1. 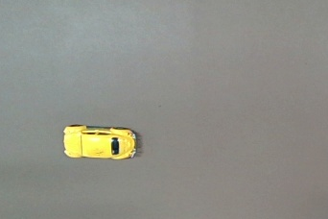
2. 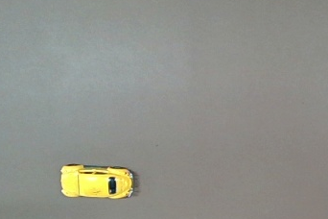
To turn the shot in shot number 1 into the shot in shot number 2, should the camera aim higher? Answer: yes
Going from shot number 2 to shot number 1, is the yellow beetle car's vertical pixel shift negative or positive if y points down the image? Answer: negative
